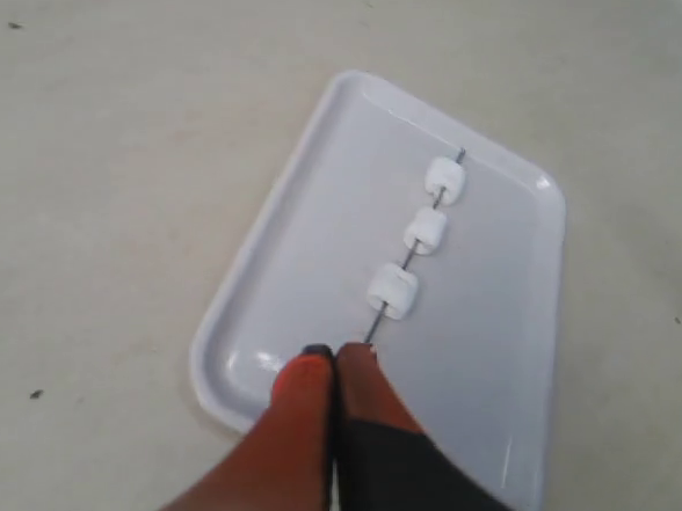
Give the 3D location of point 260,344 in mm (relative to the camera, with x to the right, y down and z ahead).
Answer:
(-41, 45, 289)

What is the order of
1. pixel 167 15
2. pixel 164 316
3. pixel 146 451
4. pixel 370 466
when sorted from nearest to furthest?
pixel 370 466 < pixel 146 451 < pixel 164 316 < pixel 167 15

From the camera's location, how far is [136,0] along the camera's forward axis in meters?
0.358

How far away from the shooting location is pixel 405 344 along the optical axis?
0.325 m

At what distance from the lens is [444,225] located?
37.9 centimetres

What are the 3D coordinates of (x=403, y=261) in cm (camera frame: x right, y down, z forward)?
(3.8, 0.3, 34.9)

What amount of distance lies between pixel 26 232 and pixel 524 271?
297 mm

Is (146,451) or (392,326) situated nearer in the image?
(146,451)

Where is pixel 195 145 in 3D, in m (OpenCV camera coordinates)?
(-0.084, -0.064, 0.326)

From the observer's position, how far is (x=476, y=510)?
0.214 feet

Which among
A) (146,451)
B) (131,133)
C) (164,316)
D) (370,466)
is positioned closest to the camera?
(370,466)

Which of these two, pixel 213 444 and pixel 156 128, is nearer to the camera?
pixel 213 444

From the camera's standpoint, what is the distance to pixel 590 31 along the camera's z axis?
1.972 feet

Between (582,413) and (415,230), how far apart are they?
152mm

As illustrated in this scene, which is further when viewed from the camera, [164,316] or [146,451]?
[164,316]

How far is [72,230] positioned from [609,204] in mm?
400

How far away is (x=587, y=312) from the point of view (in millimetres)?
401

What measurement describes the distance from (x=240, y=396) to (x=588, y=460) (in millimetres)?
210

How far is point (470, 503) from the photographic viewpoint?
67mm

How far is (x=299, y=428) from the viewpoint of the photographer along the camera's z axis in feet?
0.276

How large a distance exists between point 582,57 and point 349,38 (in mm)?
273

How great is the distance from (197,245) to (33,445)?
0.116m

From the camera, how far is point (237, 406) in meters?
0.266
